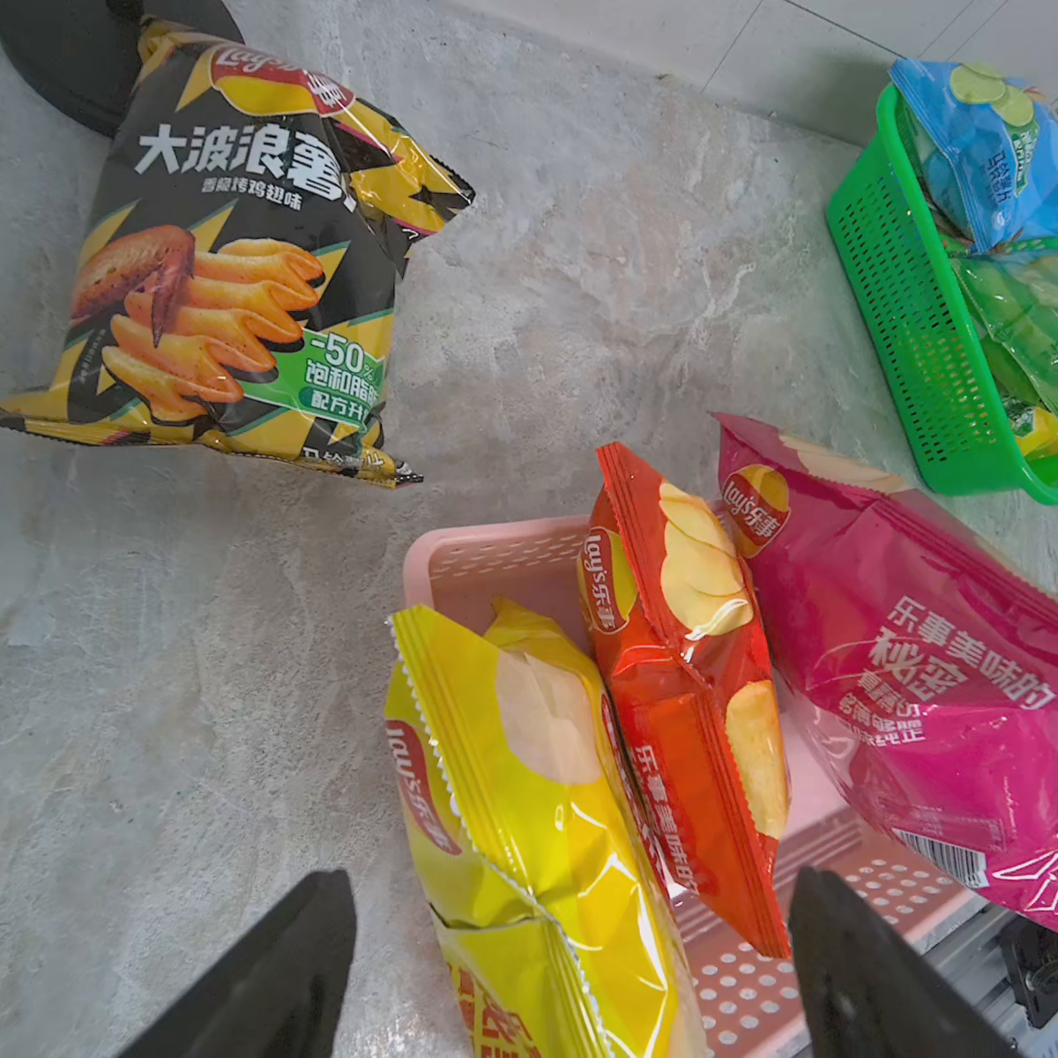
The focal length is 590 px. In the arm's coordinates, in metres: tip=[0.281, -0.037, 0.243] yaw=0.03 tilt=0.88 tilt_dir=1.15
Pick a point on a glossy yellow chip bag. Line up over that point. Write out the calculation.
Glossy yellow chip bag: pixel (513, 826)
Where the gripper would land: (456, 838)
Offset right in the picture ≈ 0.011 m
Offset up in the picture ≈ 0.003 m
Picture right, in the arm's axes = (cos(yaw), sin(yaw)) = (cos(0.03), sin(0.03)) = (1.000, 0.030)
Picture up, in the arm's axes = (-sin(yaw), cos(yaw)) = (-0.030, 1.000)
Move = offset right * picture right + offset up * picture up = 0.011 * (1.000, 0.030) + 0.003 * (-0.030, 1.000) = (0.011, 0.003) m
Target = tip + move = (0.281, -0.037) + (0.011, 0.003) = (0.292, -0.034) m
Distance to move = sqrt(0.011^2 + 0.003^2) = 0.011 m
Lined up already (within 0.02 m)? 0.011 < 0.02, so yes
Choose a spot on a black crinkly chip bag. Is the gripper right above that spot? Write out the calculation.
Black crinkly chip bag: pixel (231, 275)
Where the gripper would land: (456, 838)
Offset right in the picture ≈ -0.080 m
Offset up in the picture ≈ 0.192 m
Picture right, in the arm's axes = (cos(yaw), sin(yaw)) = (cos(0.03), sin(0.03)) = (1.000, 0.030)
Picture up, in the arm's axes = (-sin(yaw), cos(yaw)) = (-0.030, 1.000)
Move = offset right * picture right + offset up * picture up = -0.080 * (1.000, 0.030) + 0.192 * (-0.030, 1.000) = (-0.086, 0.190) m
Target = tip + move = (0.281, -0.037) + (-0.086, 0.190) = (0.195, 0.153) m
Distance to move = sqrt((-0.086)^2 + 0.190^2) = 0.209 m
Lined up (within 0.02 m)? 0.209 >= 0.02, so no
